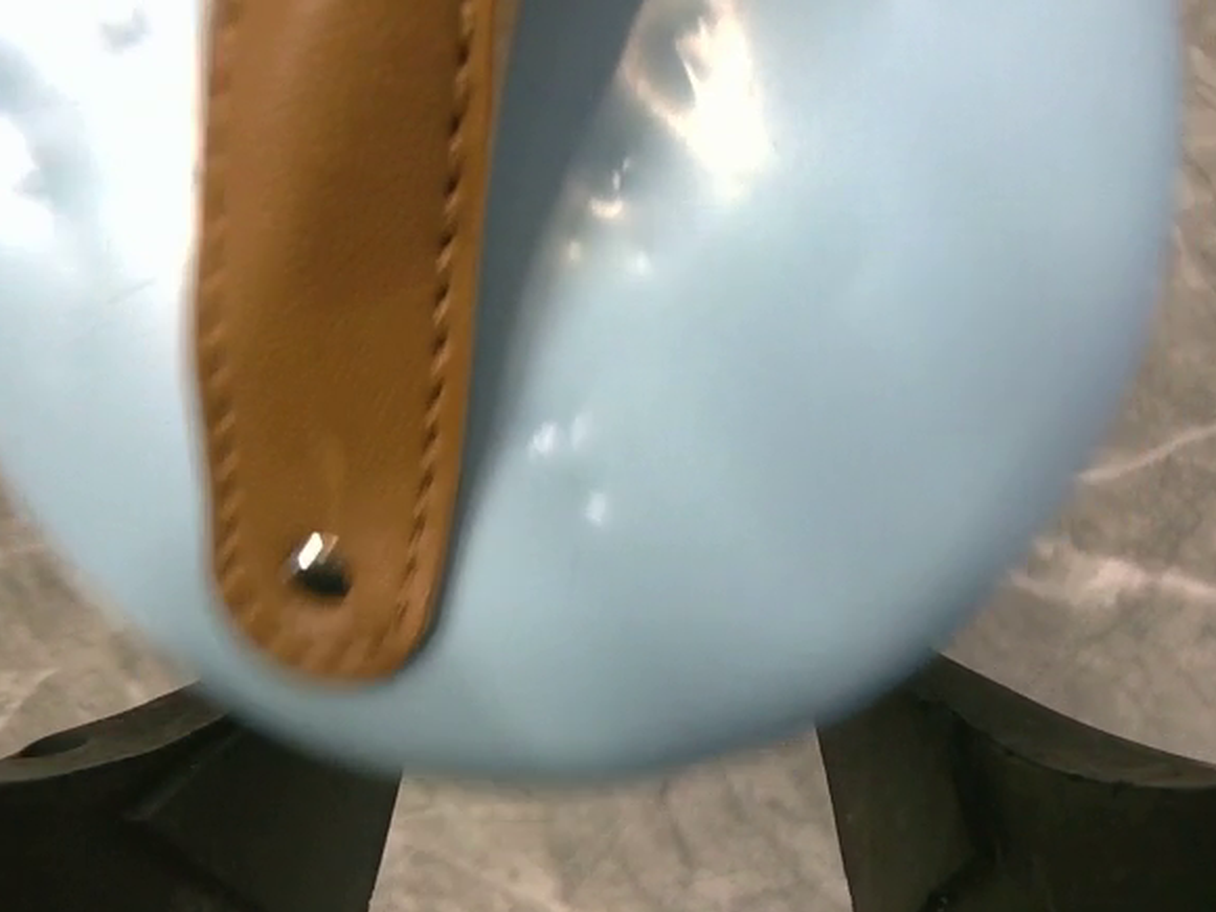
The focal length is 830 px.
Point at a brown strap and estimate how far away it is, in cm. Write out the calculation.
Position in the image: (333, 335)
Edges: (194, 332), (470, 344)
Size in the image = sqrt((470 - 194)^2 + (344 - 332)^2) = 276 px
Actual size ≈ 1.9 cm
Distance from the camera = focal length * actual size / size in the image = 830 * 1.9 / 276 = 5.7 cm
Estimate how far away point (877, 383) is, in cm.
6.1
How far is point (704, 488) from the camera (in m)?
0.064
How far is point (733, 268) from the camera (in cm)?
5.9
